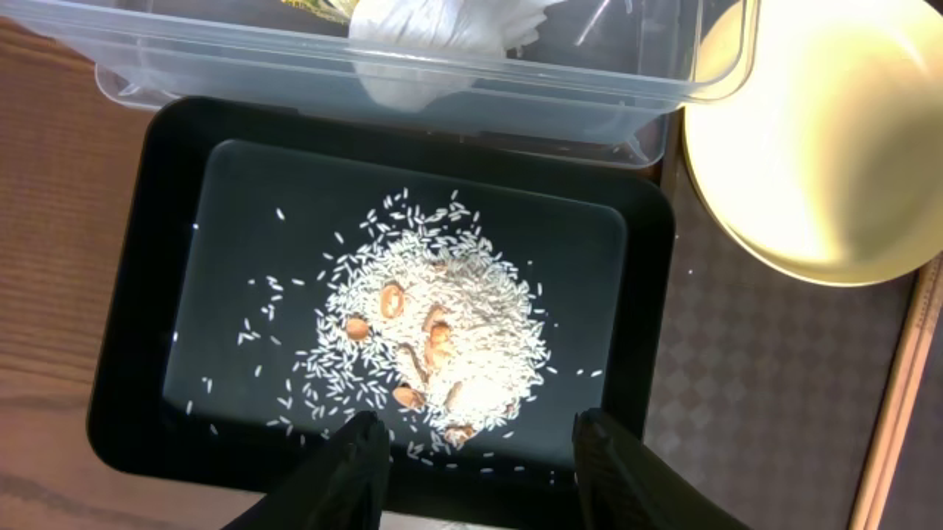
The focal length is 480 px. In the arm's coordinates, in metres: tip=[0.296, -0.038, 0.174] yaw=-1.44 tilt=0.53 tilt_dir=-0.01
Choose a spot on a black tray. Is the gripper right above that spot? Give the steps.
Black tray: pixel (578, 220)
Spot straight below the gripper: (448, 345)
Offset right in the picture: about 0.075 m
Offset up in the picture: about 0.074 m
Picture right, in the arm's axes = (cos(yaw), sin(yaw)) = (cos(-1.44), sin(-1.44)) = (0.130, -0.991)
Picture up, in the arm's axes = (-sin(yaw), cos(yaw)) = (0.991, 0.130)
Move = offset right * picture right + offset up * picture up = 0.075 * (0.130, -0.991) + 0.074 * (0.991, 0.130) = (0.083, -0.065) m
Goal = tip + move = (0.296, -0.038) + (0.083, -0.065) = (0.379, -0.103) m
Length of the move = sqrt(0.083^2 + (-0.065)^2) = 0.105 m
Lined up (within 0.02 m)? 0.105 >= 0.02, so no
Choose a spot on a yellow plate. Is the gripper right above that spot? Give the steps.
Yellow plate: pixel (817, 147)
Spot straight below the gripper: (448, 345)
Offset right in the picture: about 0.224 m
Offset up in the picture: about 0.120 m
Picture right, in the arm's axes = (cos(yaw), sin(yaw)) = (cos(-1.44), sin(-1.44)) = (0.130, -0.991)
Picture up, in the arm's axes = (-sin(yaw), cos(yaw)) = (0.991, 0.130)
Move = offset right * picture right + offset up * picture up = 0.224 * (0.130, -0.991) + 0.120 * (0.991, 0.130) = (0.148, -0.206) m
Goal = tip + move = (0.296, -0.038) + (0.148, -0.206) = (0.444, -0.244) m
Length of the move = sqrt(0.148^2 + (-0.206)^2) = 0.254 m
Lined up (within 0.02 m)? 0.254 >= 0.02, so no
